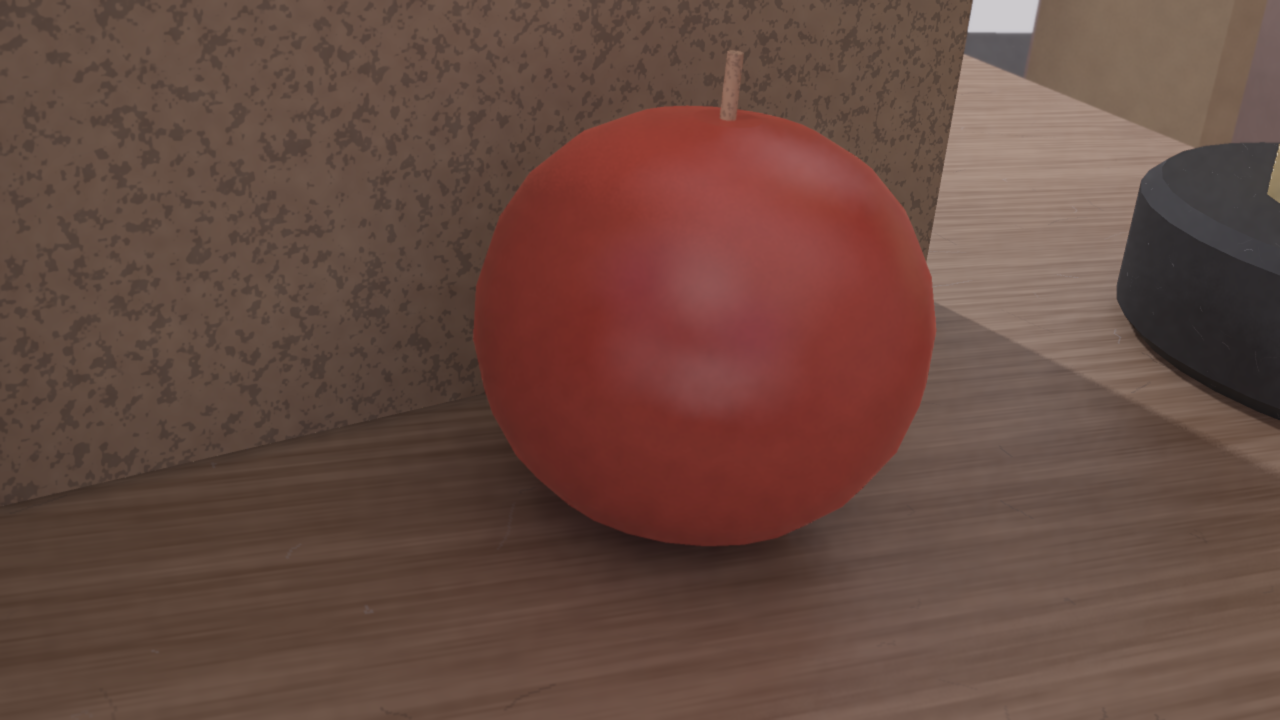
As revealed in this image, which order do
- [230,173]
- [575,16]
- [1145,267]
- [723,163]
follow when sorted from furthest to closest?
[1145,267], [575,16], [230,173], [723,163]

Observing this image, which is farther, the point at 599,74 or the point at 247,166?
the point at 599,74

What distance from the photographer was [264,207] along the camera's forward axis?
0.811ft

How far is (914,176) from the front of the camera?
351 mm

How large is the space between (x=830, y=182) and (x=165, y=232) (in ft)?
0.340

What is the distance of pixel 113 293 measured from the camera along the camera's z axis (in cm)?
23.6

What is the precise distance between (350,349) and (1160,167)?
0.207 meters

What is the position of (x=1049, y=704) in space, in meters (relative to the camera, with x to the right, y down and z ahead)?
(0.058, 0.049, 0.216)

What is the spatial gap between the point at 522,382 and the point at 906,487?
85 mm

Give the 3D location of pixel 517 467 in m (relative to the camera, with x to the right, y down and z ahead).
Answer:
(-0.022, 0.019, 0.267)

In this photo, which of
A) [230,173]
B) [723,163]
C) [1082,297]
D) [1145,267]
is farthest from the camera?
[1082,297]

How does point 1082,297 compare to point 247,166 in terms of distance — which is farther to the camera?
point 1082,297

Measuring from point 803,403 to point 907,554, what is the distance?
0.051m

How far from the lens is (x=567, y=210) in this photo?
22.0 centimetres

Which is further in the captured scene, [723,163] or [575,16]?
[575,16]

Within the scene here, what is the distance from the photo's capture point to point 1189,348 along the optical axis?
33.1cm

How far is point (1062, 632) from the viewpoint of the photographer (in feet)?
0.769

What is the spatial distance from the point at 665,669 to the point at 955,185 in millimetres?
282

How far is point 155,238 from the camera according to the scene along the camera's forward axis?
0.778 feet

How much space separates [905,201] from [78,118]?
0.194 meters

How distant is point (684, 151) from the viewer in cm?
22.1

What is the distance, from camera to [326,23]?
0.795ft

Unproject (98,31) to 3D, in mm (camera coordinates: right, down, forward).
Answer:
(-78, -48, 220)
